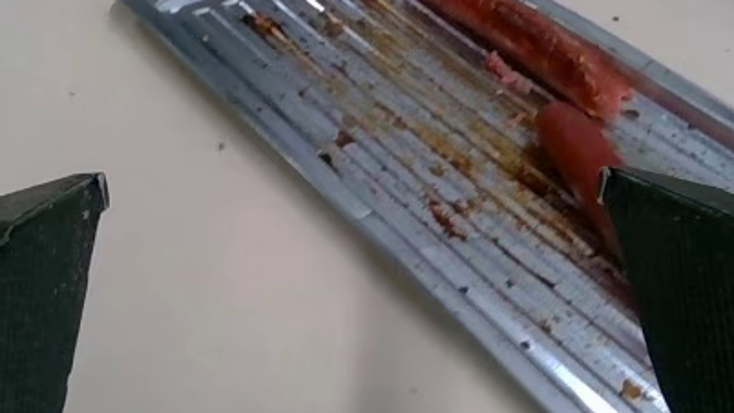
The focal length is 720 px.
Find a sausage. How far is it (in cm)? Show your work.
Location: (577, 68)
Endpoints: (507, 57), (537, 11)
Size in the image = √((537 − 507)² + (57 − 11)²) = 55 px
Physical size ≈ 1.9 cm
Distance = focal length × physical size ÷ size in the image = 720 × 1.9 ÷ 55 = 24.9 cm
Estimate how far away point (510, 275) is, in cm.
19.1
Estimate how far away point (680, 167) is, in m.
0.236
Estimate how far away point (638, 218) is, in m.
0.093
